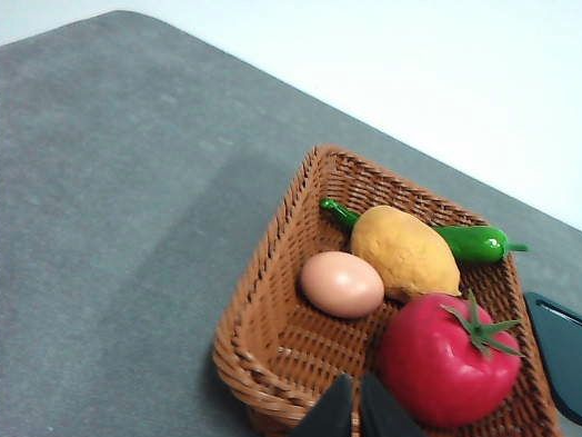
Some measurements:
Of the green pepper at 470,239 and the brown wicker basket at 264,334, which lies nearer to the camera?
The brown wicker basket.
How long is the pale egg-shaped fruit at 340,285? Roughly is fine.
2 in.
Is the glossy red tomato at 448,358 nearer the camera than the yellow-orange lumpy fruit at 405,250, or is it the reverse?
The glossy red tomato.
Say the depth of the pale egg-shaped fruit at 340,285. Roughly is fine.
13 in.
